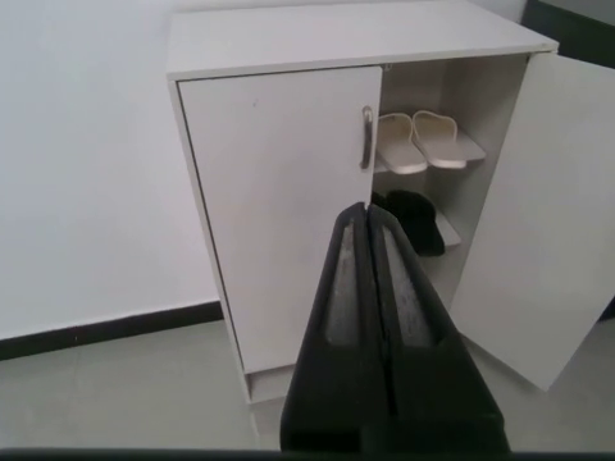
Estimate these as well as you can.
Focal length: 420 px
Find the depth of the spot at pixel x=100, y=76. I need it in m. 0.693 m
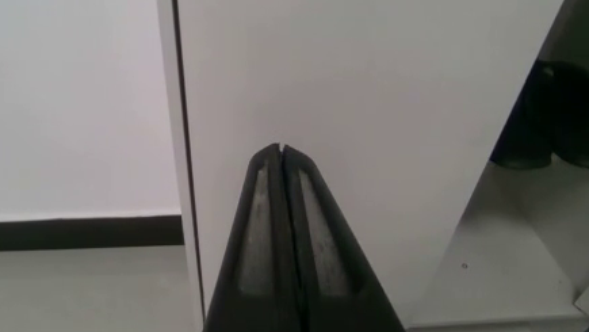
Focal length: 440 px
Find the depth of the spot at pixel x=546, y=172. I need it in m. 0.638 m
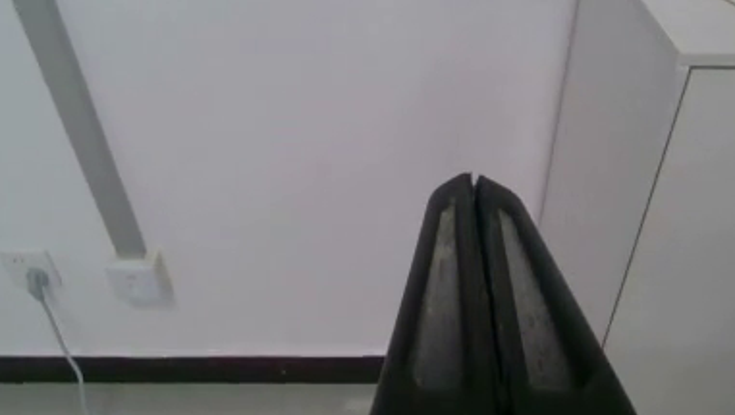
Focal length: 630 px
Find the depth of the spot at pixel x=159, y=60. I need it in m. 0.699 m
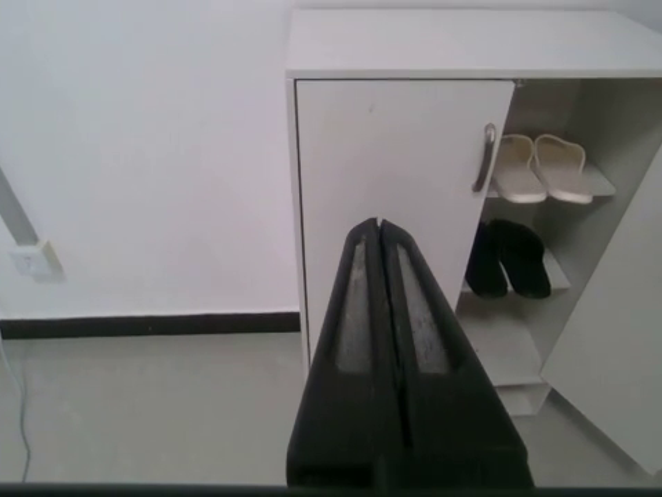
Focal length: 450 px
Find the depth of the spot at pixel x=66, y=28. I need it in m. 0.677 m
